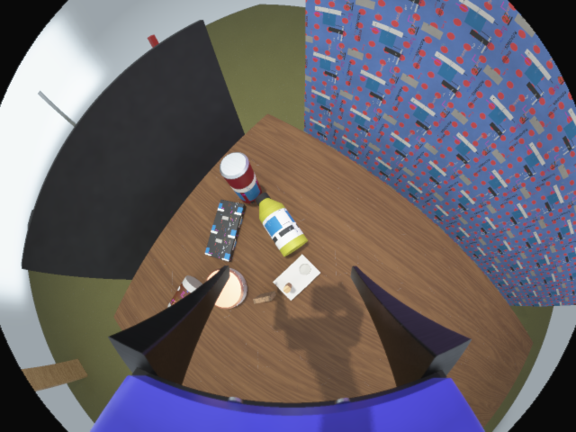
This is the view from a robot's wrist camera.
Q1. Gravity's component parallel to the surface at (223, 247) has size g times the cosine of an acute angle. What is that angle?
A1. Approximately 90 deg

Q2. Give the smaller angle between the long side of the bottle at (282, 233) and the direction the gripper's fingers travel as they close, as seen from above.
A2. Approximately 56 deg

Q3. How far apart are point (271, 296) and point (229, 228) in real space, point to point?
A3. Approximately 0.170 metres

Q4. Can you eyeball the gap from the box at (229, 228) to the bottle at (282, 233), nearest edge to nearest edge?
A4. Approximately 0.028 metres

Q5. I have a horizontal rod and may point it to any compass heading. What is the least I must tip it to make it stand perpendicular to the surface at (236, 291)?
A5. Approximately 88 deg

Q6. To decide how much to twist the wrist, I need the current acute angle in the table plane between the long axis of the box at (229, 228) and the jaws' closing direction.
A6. Approximately 78 deg

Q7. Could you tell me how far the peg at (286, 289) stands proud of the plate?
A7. Approximately 0.065 metres

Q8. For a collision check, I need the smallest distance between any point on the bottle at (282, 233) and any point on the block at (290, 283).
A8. Approximately 0.016 metres

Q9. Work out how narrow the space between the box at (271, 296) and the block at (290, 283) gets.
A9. Approximately 0.013 metres

